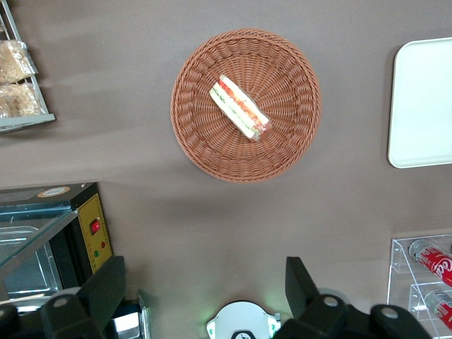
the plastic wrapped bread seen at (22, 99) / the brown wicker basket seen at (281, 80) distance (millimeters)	512
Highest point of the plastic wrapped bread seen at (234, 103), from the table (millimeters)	131
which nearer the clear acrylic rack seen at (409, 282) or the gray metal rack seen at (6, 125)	gray metal rack
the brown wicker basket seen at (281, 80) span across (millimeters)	288
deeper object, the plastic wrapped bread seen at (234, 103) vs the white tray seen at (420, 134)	white tray
